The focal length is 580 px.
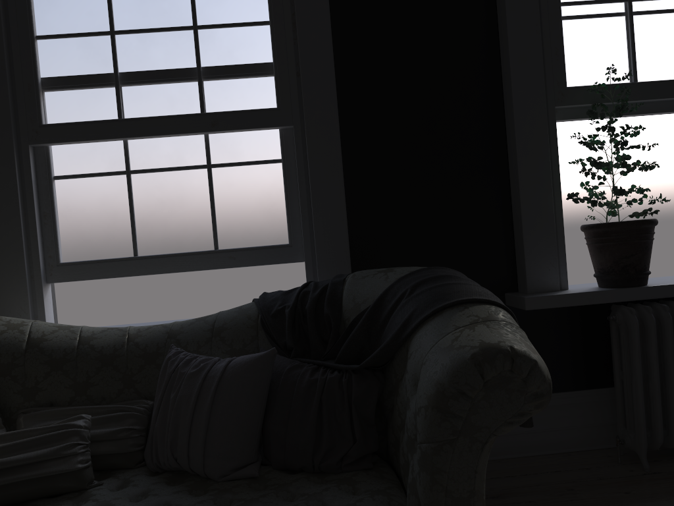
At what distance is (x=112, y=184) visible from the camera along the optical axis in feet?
10.2

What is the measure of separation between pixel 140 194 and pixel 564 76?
2360mm

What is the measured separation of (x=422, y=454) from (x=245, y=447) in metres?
0.76

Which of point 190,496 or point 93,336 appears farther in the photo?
point 93,336

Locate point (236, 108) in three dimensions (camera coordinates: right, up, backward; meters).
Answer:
(-0.53, 0.82, -3.08)

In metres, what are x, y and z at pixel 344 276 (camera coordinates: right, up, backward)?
(0.03, -0.05, -2.55)

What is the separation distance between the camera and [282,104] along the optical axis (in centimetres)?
306

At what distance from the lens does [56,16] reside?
302 centimetres

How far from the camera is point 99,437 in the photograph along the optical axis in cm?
224

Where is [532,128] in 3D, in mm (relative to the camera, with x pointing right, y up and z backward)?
(1039, 723, -3107)

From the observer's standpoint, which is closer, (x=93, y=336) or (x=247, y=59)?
(x=93, y=336)

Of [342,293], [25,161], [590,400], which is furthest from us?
[590,400]

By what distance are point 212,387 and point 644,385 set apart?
88.0 inches

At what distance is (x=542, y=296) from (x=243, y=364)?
1.62 meters

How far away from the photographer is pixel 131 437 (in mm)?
2284

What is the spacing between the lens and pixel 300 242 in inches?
124

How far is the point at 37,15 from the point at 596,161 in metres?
2.95

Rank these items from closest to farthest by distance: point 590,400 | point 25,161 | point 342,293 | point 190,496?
point 190,496
point 342,293
point 25,161
point 590,400

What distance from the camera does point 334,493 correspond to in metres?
1.87

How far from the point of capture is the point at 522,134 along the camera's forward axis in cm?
310

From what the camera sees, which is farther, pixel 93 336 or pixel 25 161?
pixel 25 161

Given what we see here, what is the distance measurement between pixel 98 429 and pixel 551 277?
2323 mm

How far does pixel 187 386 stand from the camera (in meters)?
2.19
